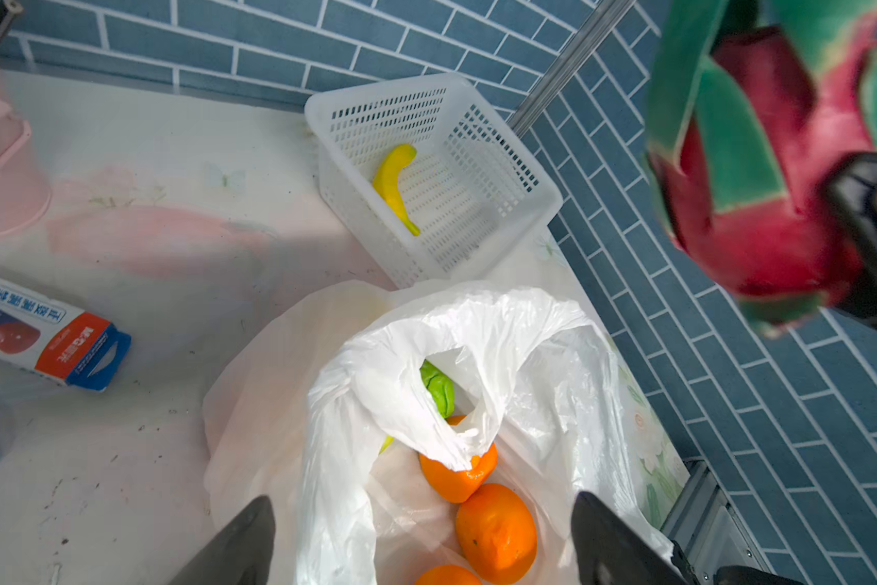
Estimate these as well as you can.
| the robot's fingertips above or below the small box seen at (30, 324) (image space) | below |
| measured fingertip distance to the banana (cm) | 43 |
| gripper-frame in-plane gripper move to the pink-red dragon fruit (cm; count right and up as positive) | (+13, +7) |
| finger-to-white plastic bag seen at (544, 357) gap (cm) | 24 |
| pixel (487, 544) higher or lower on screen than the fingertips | lower |
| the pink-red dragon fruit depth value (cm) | 14 |
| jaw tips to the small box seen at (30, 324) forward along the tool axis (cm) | 15 |
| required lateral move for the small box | left |
